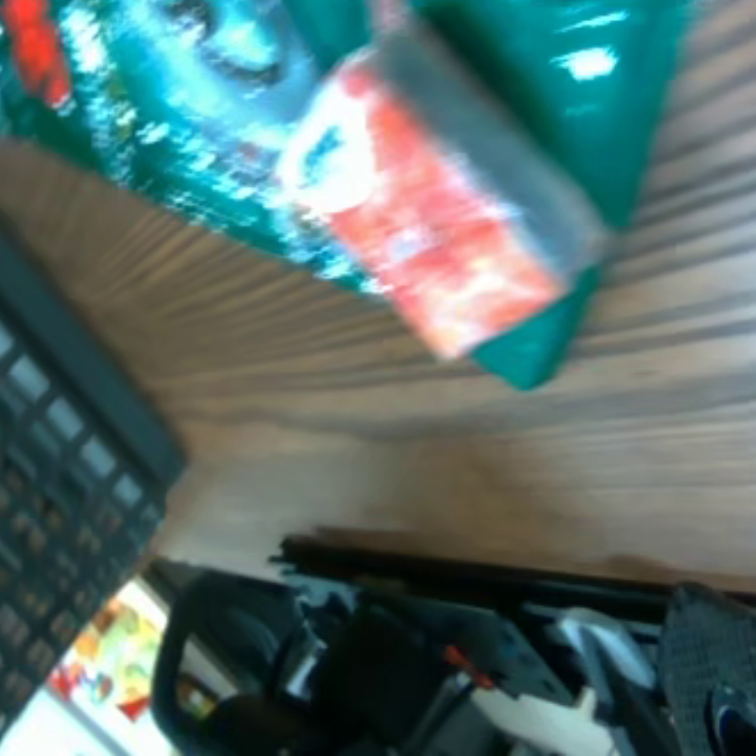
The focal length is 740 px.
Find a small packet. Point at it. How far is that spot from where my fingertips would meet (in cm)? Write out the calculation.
Where the fingertips would meet: at (301, 615), depth ≈ 9.5 cm
Small packet: at (414, 170), depth ≈ 17.0 cm
Ahead = object depth − fingertip depth = 17.0 − 9.5 = 7.5 cm
Right of the fingertips ≈ 2.6 cm
Down from the fingertips ≈ -7.4 cm
Total distance = √(ahead² + right² + down²) = √(7.5² + 2.6² + (-7.4)²) = 10.9 cm
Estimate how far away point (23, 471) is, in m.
0.48
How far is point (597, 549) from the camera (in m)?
0.30
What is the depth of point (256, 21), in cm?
20.6
